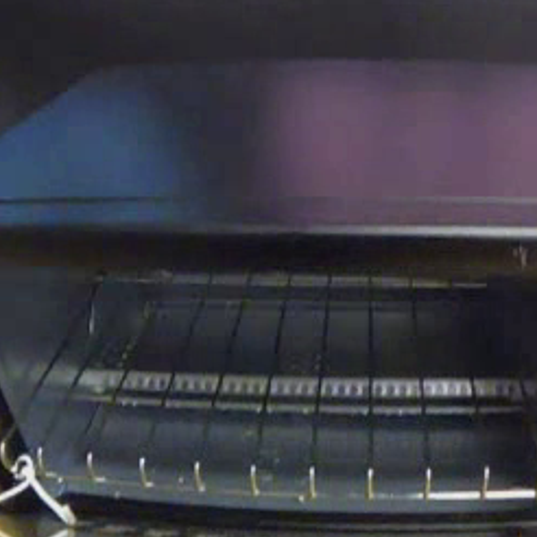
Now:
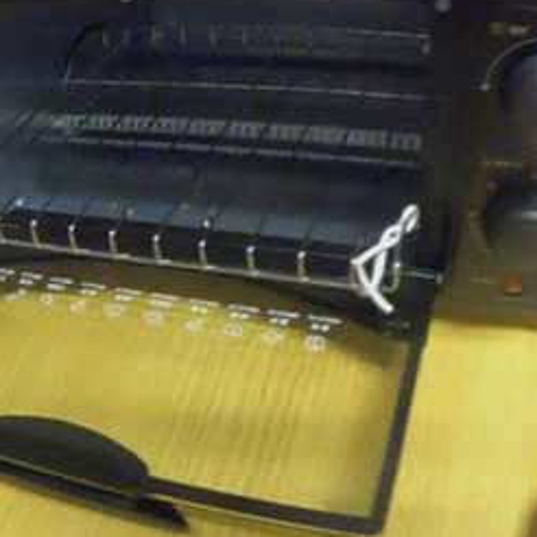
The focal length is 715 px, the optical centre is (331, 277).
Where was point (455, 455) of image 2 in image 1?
out of view
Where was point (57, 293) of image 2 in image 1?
out of view
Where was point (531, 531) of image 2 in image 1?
out of view
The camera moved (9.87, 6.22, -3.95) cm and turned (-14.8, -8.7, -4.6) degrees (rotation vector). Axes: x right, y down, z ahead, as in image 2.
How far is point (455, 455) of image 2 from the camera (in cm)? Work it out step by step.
Same point in image 1: out of view, so can't triangulate
Estimated depth ≈ 29.4 cm
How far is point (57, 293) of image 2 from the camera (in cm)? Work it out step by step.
Same point in image 1: out of view, so can't triangulate
Estimated depth ≈ 36.7 cm
